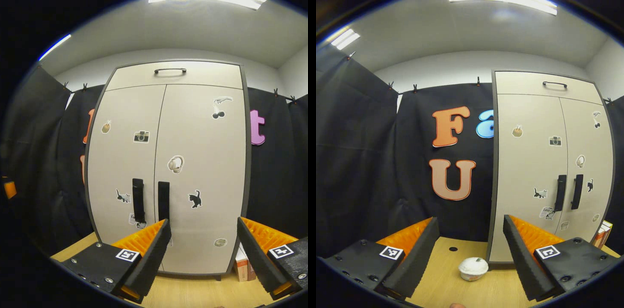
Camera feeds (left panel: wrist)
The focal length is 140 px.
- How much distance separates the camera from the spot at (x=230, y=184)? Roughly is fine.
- About 33 centimeters from the camera.
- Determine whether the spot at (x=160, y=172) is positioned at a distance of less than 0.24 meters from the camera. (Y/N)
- N
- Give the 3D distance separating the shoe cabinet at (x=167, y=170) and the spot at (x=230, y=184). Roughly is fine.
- Somewhere around 19 centimeters.
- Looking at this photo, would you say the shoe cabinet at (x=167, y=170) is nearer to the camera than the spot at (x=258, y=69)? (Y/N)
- Y
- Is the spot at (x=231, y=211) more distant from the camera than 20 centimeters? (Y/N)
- Y
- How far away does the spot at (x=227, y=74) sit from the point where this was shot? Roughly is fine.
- Close to 38 centimeters.
